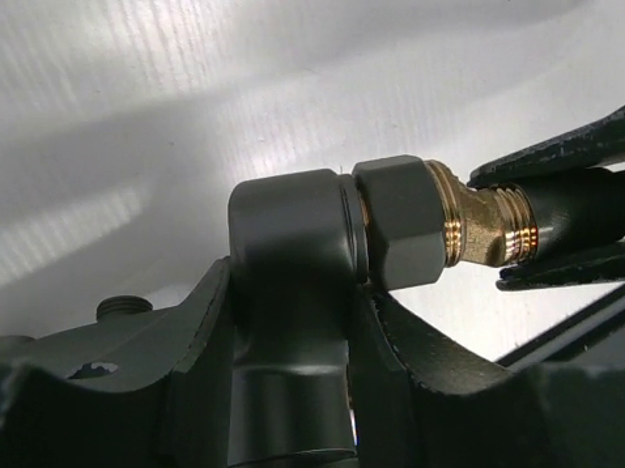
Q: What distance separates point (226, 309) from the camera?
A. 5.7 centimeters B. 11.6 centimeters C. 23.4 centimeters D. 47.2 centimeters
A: B
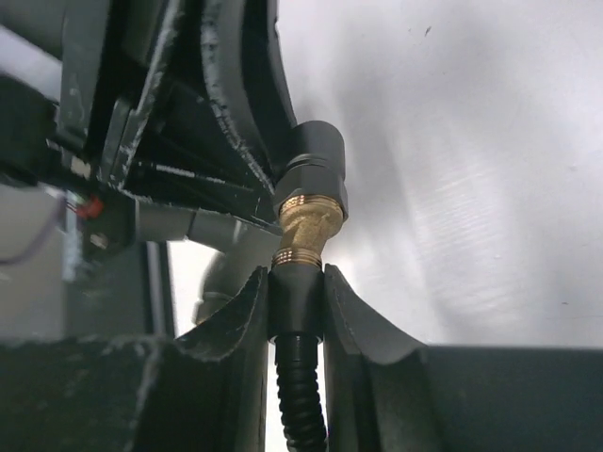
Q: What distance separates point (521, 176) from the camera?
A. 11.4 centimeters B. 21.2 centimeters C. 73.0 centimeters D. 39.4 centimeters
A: B
